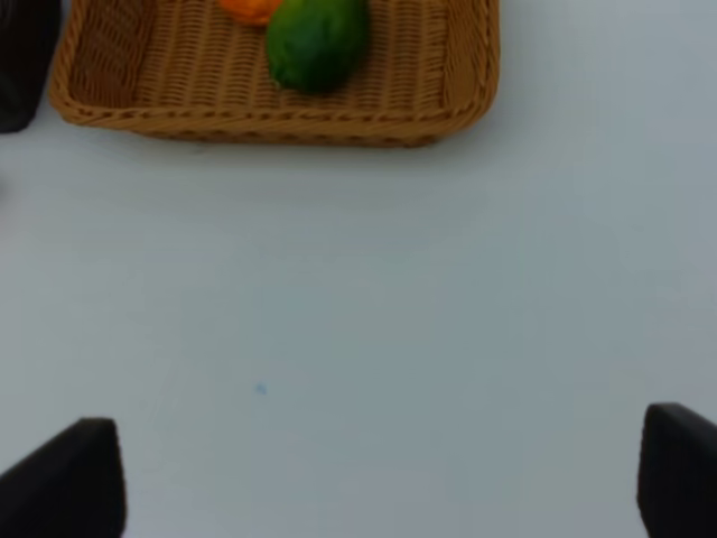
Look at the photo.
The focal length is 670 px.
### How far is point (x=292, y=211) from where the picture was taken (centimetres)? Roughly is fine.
48 centimetres

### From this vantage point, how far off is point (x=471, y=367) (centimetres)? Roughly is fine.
42 centimetres

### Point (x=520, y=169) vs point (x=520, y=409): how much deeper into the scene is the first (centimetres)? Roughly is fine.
7 centimetres

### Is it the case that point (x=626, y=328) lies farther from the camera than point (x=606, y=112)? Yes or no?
No

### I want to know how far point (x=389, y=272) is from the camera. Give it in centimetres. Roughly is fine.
45 centimetres

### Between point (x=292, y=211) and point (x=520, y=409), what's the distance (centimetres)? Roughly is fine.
20 centimetres

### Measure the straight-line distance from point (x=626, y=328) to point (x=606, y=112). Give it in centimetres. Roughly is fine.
17 centimetres

